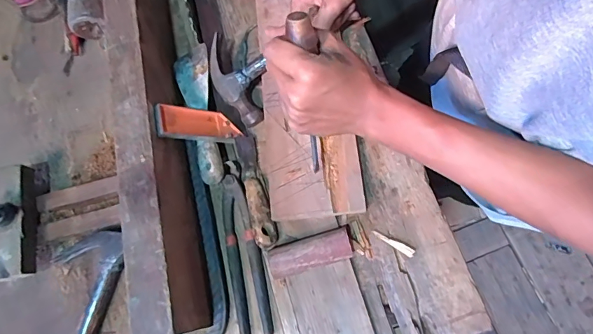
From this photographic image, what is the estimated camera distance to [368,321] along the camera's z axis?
0.500 m

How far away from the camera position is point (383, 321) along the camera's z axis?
1.647 ft

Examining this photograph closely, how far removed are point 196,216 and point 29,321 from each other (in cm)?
24.8

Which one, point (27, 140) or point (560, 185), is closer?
point (560, 185)

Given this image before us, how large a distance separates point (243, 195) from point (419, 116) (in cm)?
26.3

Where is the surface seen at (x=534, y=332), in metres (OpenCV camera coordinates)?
(0.712, 0.491, 1.205)

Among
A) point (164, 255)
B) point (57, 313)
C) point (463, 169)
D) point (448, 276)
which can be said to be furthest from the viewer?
point (57, 313)

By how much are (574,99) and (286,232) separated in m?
0.359

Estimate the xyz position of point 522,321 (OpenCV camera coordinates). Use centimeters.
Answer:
(68.3, 46.5, 121.8)

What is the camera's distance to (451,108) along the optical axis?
1.625 ft

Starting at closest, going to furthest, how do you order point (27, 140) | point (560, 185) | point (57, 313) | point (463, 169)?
point (560, 185), point (463, 169), point (57, 313), point (27, 140)

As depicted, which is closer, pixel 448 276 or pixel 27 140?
pixel 448 276

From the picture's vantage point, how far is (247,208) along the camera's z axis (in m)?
0.535

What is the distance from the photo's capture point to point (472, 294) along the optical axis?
0.487m

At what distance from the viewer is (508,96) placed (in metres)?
0.355

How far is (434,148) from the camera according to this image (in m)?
0.378

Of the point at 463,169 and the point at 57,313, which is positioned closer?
the point at 463,169

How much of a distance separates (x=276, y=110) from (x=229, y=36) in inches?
6.33

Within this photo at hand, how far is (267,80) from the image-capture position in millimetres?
578

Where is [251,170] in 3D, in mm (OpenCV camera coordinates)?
(-58, 4, 553)

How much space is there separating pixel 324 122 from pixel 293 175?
0.148 m

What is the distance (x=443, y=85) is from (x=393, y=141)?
0.538 feet

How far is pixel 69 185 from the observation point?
598 millimetres
